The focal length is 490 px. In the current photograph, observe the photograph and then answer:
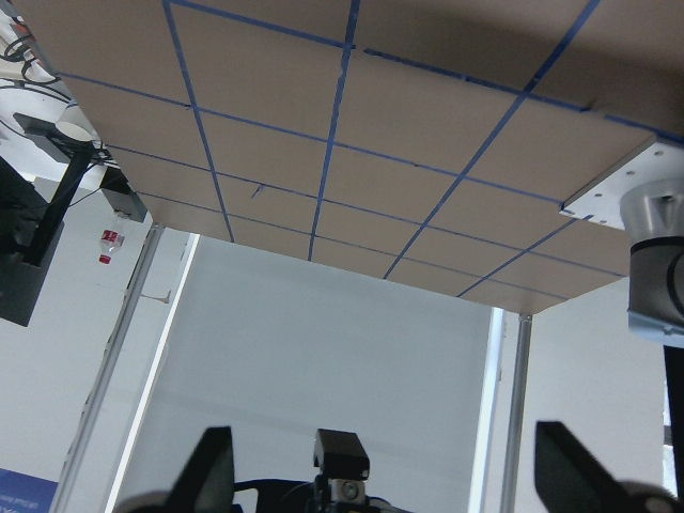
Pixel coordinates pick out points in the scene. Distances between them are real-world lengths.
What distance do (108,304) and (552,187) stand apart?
7.077ft

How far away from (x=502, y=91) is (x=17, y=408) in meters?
2.46

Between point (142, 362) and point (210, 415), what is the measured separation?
408 mm

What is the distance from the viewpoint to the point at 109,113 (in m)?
0.94

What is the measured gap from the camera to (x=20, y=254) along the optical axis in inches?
48.01

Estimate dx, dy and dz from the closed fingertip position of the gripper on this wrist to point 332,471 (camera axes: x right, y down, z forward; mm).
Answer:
(-20, 66, 125)

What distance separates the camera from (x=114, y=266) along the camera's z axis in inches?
94.96

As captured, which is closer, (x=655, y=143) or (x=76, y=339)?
(x=655, y=143)

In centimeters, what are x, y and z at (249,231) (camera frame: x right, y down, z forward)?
(-28.0, -6.2, 140.3)

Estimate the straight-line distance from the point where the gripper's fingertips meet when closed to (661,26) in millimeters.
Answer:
562

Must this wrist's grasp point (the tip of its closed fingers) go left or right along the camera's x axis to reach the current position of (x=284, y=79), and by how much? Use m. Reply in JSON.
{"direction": "left", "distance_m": 0.104}

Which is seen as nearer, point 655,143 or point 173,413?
point 655,143

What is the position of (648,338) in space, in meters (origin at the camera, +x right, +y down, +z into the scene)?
(0.441, 0.125, 0.725)

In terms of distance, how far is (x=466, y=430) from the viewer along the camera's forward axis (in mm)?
2407

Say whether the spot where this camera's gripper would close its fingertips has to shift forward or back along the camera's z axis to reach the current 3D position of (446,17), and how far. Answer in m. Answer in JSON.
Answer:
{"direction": "forward", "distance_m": 0.405}

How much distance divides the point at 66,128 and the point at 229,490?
1.08 metres

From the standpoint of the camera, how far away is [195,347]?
2401 mm

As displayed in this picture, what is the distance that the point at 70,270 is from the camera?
7.834 feet

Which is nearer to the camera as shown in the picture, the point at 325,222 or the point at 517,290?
the point at 325,222

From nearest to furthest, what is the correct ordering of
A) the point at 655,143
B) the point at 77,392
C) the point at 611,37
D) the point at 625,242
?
the point at 611,37, the point at 655,143, the point at 625,242, the point at 77,392

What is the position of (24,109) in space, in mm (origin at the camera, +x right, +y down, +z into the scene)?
(-751, -333, 1139)

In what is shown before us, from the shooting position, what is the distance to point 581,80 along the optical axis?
610 millimetres

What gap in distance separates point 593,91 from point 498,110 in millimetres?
122

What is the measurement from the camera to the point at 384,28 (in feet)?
1.96

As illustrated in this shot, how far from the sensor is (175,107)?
866mm

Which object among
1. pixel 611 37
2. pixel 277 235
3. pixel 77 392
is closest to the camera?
pixel 611 37

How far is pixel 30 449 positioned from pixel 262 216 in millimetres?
1757
